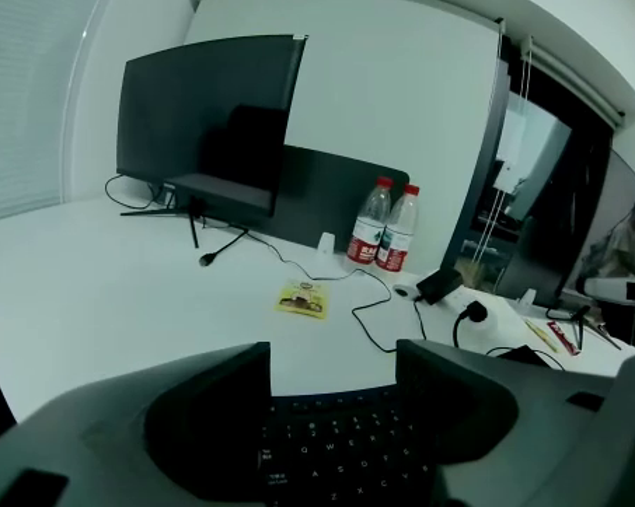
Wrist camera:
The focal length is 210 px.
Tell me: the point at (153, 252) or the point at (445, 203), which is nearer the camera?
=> the point at (153, 252)
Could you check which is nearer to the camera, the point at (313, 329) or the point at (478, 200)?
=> the point at (313, 329)
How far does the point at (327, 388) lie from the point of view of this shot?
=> ~206 mm
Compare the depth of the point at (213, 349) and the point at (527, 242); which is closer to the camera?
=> the point at (213, 349)
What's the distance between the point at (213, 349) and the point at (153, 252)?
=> ~276 mm
